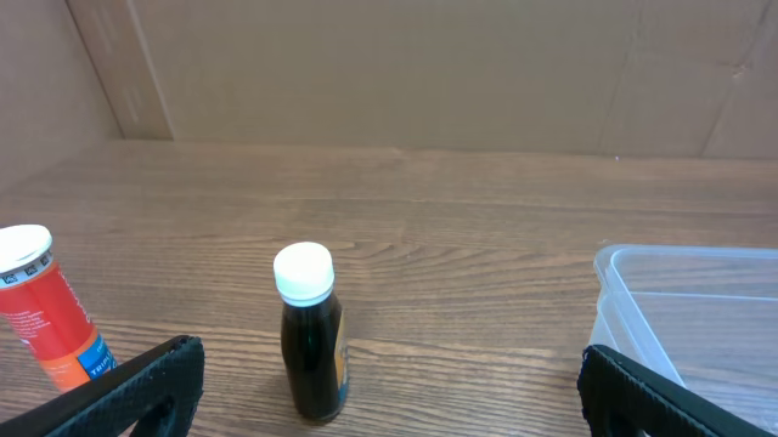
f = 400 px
**Question:** If the camera were level and pointing due south, would the container at 687,304 be toward the west or east? Return JSON.
**Answer:** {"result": "west"}

**Question:** Looking at this photo's reflection in a mirror, which side of the picture is the container at 687,304 on, right or left? Return JSON.
**Answer:** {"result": "left"}

